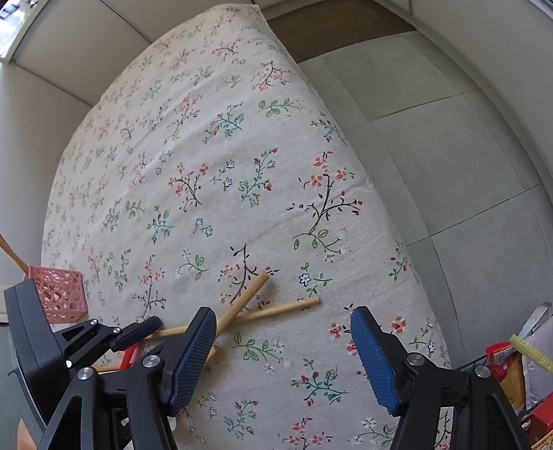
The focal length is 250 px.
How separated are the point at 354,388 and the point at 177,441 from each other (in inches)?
8.64

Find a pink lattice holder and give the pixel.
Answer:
(62, 294)

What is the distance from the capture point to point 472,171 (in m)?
0.415

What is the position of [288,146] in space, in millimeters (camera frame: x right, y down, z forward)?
(10, -68, 207)

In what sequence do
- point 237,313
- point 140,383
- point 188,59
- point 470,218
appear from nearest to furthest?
point 140,383
point 237,313
point 188,59
point 470,218

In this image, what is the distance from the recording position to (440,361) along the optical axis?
0.437 ft

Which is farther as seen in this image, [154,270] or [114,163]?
[114,163]

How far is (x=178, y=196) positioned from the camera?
0.801 feet

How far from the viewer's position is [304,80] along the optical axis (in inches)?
9.97

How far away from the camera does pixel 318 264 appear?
0.178 metres

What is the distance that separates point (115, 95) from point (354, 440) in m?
0.677

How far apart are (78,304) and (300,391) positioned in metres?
0.341

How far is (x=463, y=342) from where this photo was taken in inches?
13.73

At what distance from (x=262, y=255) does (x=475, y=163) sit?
0.539 meters

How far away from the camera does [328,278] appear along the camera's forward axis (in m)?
0.173

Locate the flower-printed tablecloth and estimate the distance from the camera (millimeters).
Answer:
[220, 149], 235 millimeters

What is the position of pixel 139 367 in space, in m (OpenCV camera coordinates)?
(-0.049, 0.049, 0.067)

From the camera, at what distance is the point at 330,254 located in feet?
0.575

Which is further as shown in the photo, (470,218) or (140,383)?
(470,218)
